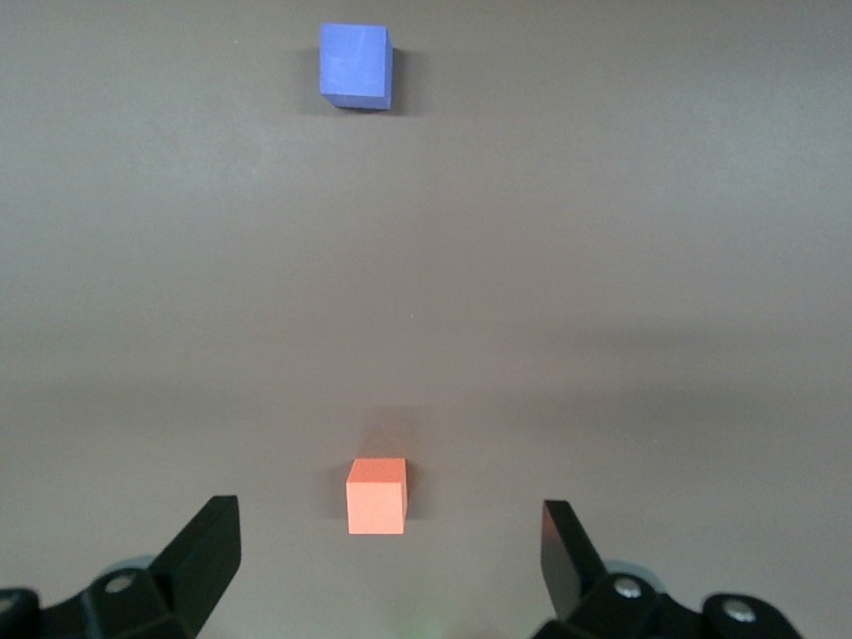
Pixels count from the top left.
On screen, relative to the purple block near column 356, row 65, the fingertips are lower.
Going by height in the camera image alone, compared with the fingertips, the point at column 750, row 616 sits lower.
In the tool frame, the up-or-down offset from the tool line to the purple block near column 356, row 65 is 26 cm up.
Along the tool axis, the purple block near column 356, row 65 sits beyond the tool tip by 34 cm.
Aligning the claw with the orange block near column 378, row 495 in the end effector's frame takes 4 cm left and 17 cm down.
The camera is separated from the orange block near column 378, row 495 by 56 cm.
